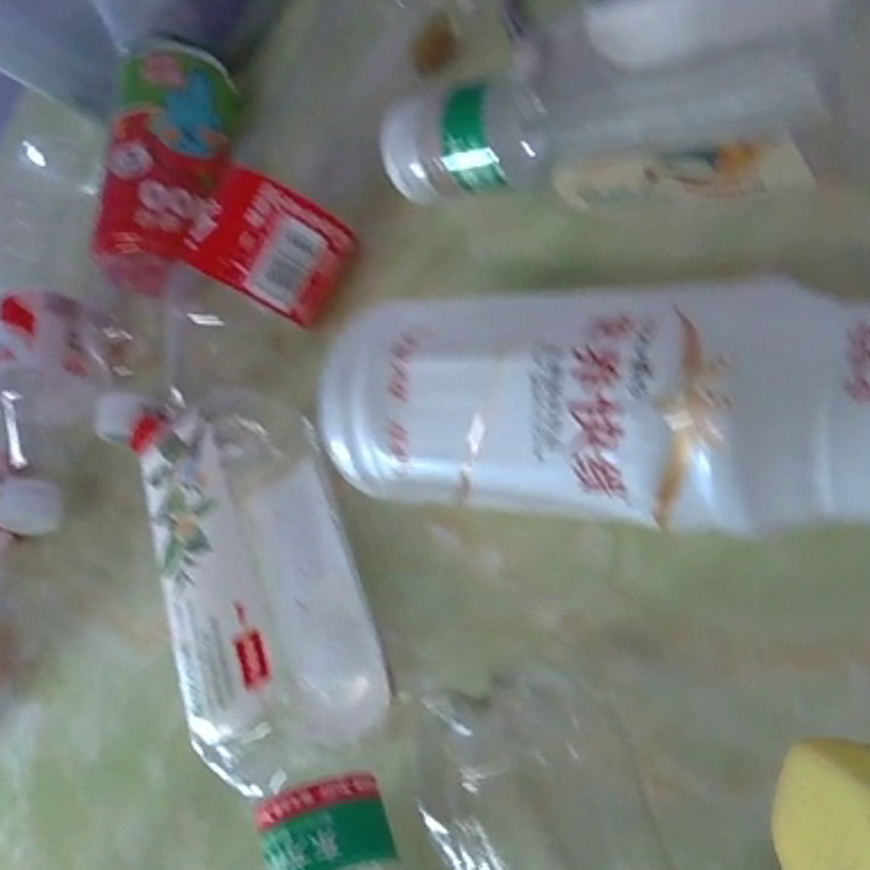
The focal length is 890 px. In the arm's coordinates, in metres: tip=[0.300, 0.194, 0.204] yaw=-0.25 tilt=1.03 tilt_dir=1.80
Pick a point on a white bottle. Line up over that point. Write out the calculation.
White bottle: at (629, 411)
Spot straight below the gripper: (821, 821)
Gap right in the image ≈ -0.008 m
Gap up in the image ≈ 0.094 m
Image right, in the arm's axes = (cos(yaw), sin(yaw)) = (cos(-0.25), sin(-0.25)) = (0.969, -0.247)
Image up, in the arm's axes = (-sin(yaw), cos(yaw)) = (0.247, 0.969)
Move = gap right · image right + gap up · image up = -0.008 · (0.969, -0.247) + 0.094 · (0.247, 0.969) = (0.015, 0.093) m
Target = tip + move = (0.300, 0.194) + (0.015, 0.093) = (0.315, 0.287) m
Length of the move = √(0.015² + 0.093²) = 0.094 m
Lined up already (within 0.02 m)? 0.094 ≥ 0.02, so no
